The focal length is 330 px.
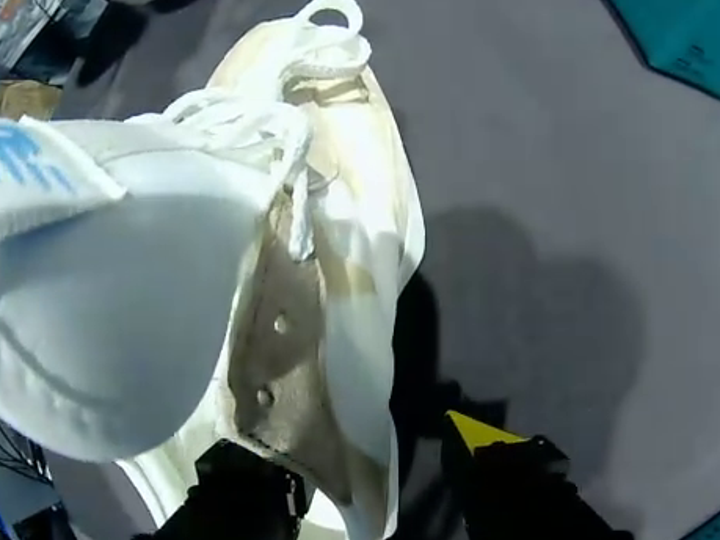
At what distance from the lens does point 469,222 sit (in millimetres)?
162

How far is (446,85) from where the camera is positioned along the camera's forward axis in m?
0.174

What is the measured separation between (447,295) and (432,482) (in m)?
0.102

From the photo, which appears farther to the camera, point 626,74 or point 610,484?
point 626,74

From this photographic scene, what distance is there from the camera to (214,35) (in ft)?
0.681

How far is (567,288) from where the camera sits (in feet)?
0.496

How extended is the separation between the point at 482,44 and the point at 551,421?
9.33 inches

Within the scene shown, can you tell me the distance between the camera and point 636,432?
132 mm

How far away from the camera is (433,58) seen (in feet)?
0.582

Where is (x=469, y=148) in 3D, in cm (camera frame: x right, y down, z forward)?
(5.9, -6.8, 16.7)

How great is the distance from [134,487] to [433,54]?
377 mm

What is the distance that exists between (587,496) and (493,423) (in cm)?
9.2

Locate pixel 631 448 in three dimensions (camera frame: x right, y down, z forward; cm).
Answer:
(16.7, 10.7, 13.1)

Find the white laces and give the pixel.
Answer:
[289,109]

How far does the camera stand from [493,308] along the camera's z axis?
0.511 feet

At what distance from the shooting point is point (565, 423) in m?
0.142
